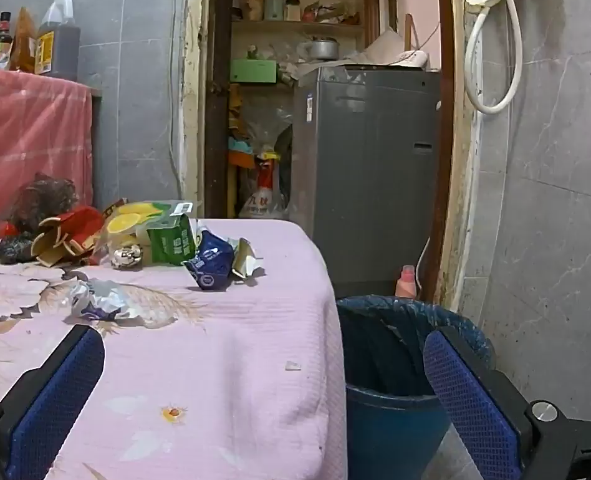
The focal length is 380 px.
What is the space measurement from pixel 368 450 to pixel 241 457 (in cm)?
30.6

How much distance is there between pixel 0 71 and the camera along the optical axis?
396mm

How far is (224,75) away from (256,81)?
0.32 m

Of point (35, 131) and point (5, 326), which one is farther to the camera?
point (35, 131)

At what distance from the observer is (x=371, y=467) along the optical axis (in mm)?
436

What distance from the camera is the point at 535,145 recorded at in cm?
78.3

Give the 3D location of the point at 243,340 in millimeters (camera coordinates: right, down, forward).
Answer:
(-40, 80, 293)

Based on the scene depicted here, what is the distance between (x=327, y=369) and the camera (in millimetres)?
316

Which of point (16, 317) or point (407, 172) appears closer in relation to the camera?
point (16, 317)

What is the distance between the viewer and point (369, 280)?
1406 millimetres

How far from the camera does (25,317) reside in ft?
0.87

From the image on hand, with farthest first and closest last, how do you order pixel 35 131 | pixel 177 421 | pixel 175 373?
1. pixel 35 131
2. pixel 175 373
3. pixel 177 421

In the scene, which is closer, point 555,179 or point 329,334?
point 329,334

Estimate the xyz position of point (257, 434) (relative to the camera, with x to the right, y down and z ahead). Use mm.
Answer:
(-20, 118, 210)

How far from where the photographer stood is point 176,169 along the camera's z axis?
875mm

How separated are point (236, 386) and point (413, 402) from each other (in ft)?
0.72

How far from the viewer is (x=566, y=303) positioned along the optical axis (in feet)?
2.20

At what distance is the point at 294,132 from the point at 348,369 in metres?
1.20

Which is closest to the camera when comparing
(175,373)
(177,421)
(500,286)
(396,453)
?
(177,421)

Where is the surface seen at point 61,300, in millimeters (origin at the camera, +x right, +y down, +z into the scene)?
(-212, 59, 301)

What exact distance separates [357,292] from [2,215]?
1.23m

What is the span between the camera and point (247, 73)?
1.84 meters

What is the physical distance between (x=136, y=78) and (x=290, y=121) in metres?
1.26
